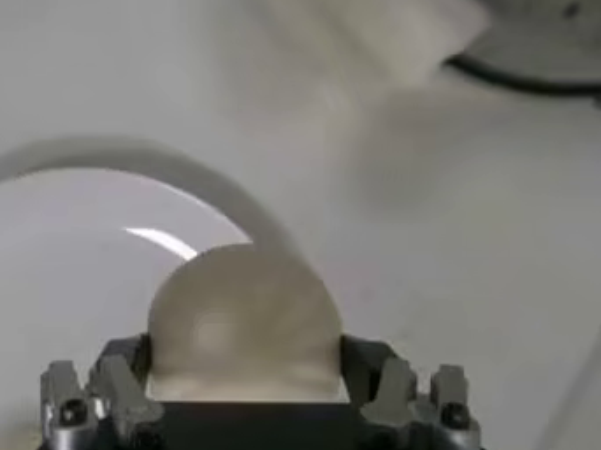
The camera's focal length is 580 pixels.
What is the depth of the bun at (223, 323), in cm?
23.0
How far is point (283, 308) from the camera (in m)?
0.221
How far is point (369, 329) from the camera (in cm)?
44.2
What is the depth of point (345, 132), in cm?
43.1
